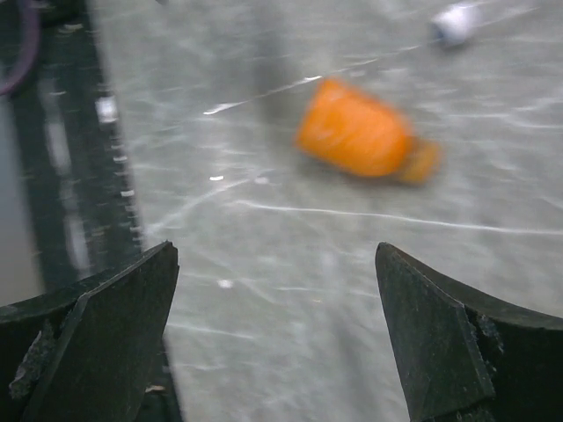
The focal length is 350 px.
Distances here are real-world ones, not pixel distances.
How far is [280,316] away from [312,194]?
12.1 cm

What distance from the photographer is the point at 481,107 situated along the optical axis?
33.1 cm

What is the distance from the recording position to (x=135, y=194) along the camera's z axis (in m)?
0.357

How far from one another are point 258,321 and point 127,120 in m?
0.250

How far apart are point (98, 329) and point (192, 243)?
0.261 metres

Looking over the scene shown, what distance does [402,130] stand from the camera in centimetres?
28.9

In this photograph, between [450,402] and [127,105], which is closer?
[450,402]

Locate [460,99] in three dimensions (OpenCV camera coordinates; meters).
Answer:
(0.168, -0.107, 0.334)

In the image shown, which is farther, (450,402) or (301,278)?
(301,278)

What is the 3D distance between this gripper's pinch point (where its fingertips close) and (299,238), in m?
0.188

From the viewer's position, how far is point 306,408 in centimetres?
32.0

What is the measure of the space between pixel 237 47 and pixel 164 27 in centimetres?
8.7

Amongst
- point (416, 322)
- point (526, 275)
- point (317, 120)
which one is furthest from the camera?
point (526, 275)

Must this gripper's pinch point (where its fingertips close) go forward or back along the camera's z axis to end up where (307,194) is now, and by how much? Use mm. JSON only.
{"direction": "forward", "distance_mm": 190}

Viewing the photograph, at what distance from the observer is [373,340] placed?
1.051ft

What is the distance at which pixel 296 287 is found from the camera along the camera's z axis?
13.07 inches

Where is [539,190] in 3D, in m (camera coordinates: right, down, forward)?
(0.234, -0.018, 0.319)

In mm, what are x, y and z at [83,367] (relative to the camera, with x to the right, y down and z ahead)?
(-50, 39, 83)

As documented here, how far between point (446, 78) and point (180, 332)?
0.361 m

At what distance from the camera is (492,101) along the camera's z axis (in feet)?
1.086

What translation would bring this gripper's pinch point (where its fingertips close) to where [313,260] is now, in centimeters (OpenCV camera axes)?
(3.0, 3.1, 18.4)

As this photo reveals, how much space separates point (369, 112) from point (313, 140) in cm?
5.1

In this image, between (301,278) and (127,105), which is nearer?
(301,278)

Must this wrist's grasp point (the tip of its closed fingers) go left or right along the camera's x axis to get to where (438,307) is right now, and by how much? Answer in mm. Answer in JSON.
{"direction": "right", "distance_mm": 42}

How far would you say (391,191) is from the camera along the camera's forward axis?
33.2 centimetres

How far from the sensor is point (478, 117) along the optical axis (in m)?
0.331

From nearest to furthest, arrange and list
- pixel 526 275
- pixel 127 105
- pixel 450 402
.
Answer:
pixel 450 402, pixel 526 275, pixel 127 105
